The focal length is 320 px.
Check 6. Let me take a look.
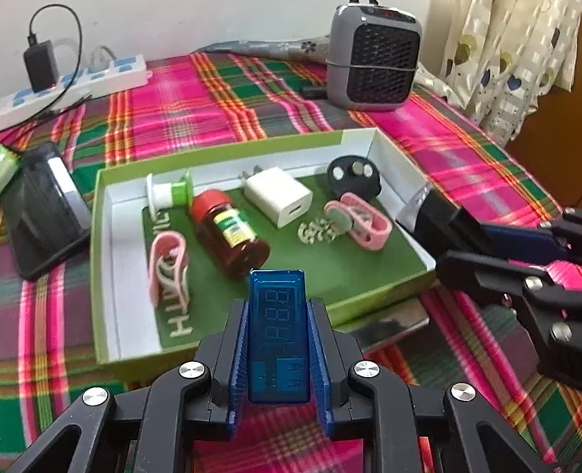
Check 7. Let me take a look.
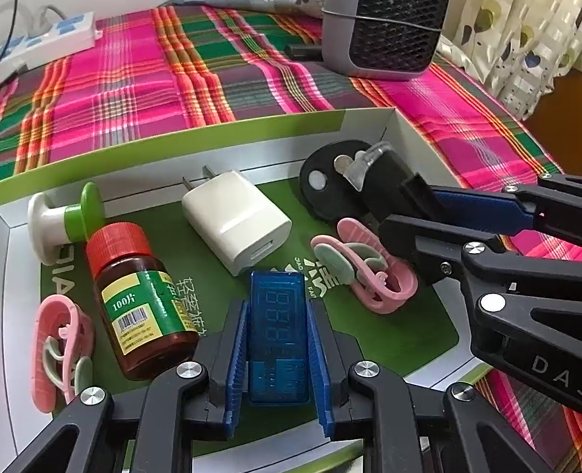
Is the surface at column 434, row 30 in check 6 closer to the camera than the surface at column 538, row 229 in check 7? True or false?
False.
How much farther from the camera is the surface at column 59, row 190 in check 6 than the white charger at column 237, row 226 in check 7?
8.6 cm.
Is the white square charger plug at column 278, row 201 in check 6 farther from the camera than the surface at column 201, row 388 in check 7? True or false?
True.
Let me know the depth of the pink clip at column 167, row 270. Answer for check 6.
17.9 cm.
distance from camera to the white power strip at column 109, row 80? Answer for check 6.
33.5 cm.
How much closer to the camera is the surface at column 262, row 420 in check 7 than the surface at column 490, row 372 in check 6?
6.6 cm.
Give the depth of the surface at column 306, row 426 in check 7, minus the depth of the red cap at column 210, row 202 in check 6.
-8.8 cm.
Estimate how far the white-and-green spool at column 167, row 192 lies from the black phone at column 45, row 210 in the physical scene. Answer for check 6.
11.3 cm.
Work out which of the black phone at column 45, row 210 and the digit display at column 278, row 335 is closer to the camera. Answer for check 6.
The digit display.
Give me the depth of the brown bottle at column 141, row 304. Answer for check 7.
9.4 cm.
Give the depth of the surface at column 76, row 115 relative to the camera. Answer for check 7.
17.8 cm.
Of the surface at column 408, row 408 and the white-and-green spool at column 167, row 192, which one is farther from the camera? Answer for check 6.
The white-and-green spool at column 167, row 192.
